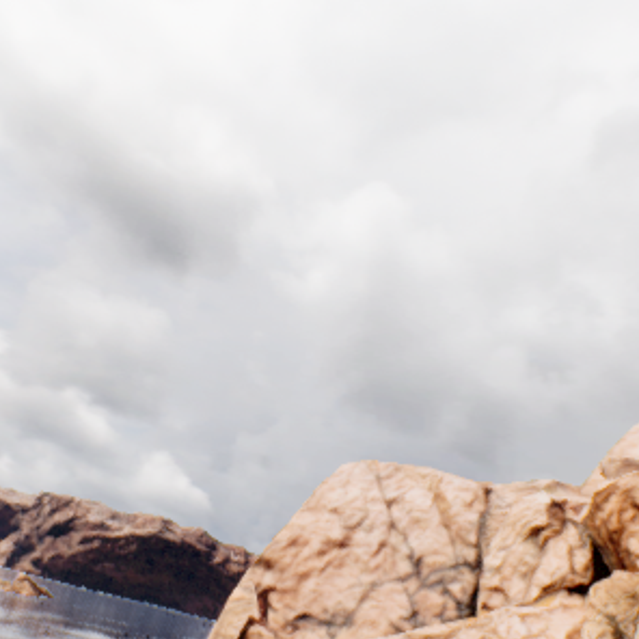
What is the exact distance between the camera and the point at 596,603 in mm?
50364

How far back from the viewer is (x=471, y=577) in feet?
262

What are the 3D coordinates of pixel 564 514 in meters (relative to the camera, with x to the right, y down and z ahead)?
(24.26, 19.98, 71.55)

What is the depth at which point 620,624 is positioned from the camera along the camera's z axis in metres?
46.6

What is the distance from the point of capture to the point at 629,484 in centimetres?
6514

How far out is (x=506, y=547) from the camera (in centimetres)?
7179

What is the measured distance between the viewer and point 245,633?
73520mm

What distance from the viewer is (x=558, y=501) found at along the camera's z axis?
73.4 metres

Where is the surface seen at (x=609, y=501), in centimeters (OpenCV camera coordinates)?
(2621, 1699, 6543)

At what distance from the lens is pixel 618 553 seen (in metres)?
63.2

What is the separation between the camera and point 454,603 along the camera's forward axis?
78.7m

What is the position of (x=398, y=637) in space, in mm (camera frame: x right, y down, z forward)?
(6608, 28330, 61248)
